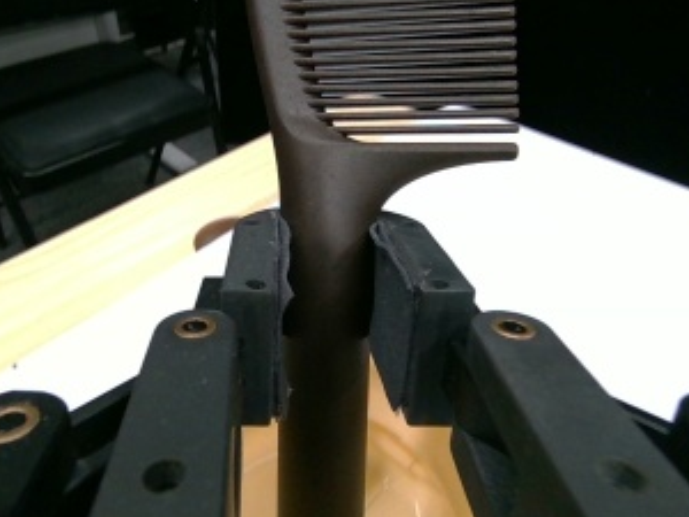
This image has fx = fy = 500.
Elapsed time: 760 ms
Question: what is distance of the spot at pixel (x=499, y=458) to the camera
Roughly is fine. Don't use digits.
Answer: three inches

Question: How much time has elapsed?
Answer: 760 ms

Question: From the camera's point of view, is the dark brown comb seen at (x=345, y=207) or the spot at pixel (x=538, y=387) farther away?
Answer: the dark brown comb seen at (x=345, y=207)

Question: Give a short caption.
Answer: Gripper holding a dark comb

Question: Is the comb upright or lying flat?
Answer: The comb is upright.

Question: Of the two, the spot at pixel (x=47, y=357) and the spot at pixel (x=184, y=76), which one is farther back?
Answer: the spot at pixel (x=184, y=76)

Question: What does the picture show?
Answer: A robot gripper's two black jaws hold a dark comb by its handle above a table, with a dark chair in the background.

